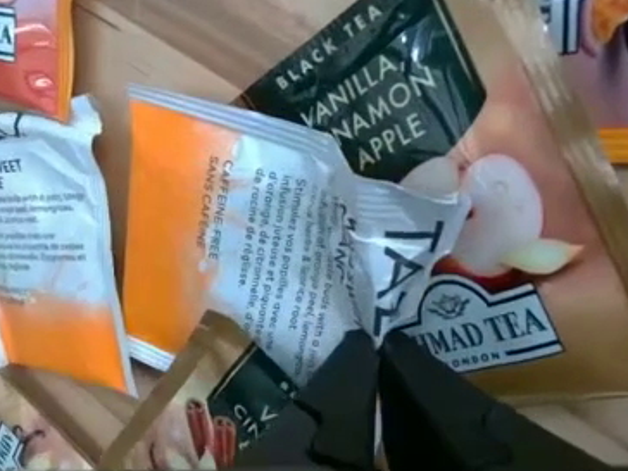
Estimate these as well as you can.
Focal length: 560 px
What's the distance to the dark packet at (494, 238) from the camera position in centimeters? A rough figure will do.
9
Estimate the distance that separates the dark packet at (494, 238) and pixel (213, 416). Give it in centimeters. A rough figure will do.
7
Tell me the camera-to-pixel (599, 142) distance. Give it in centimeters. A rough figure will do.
8
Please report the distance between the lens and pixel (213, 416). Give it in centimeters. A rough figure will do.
12
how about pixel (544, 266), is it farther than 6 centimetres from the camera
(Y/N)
Y
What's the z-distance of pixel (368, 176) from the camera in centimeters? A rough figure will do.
10
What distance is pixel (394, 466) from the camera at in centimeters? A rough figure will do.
9
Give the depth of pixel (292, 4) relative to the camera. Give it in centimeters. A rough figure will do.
10
